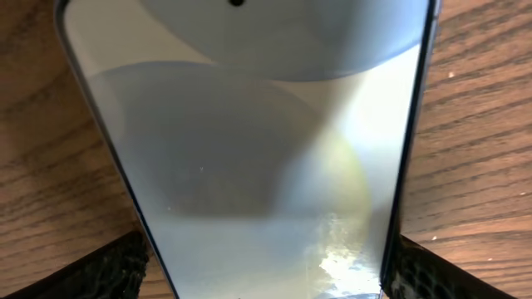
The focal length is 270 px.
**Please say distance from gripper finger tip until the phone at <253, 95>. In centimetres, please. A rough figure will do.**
5 cm

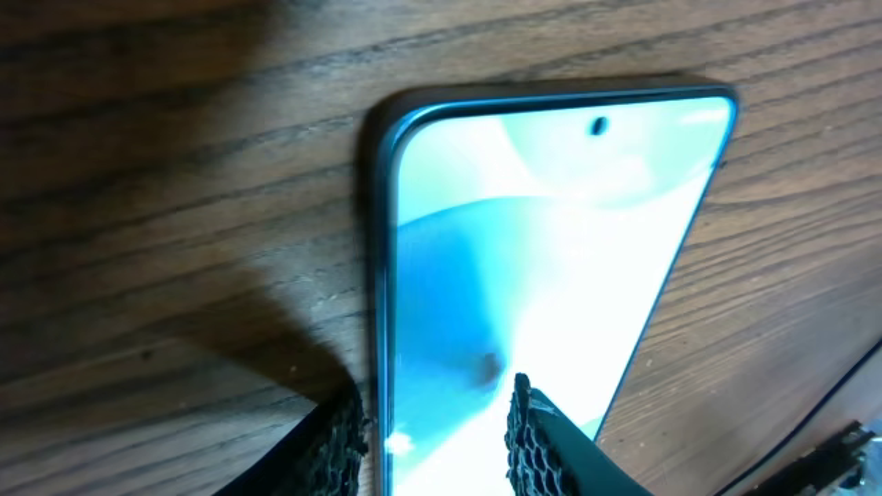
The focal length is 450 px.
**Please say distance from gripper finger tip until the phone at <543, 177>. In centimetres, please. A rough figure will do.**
5 cm

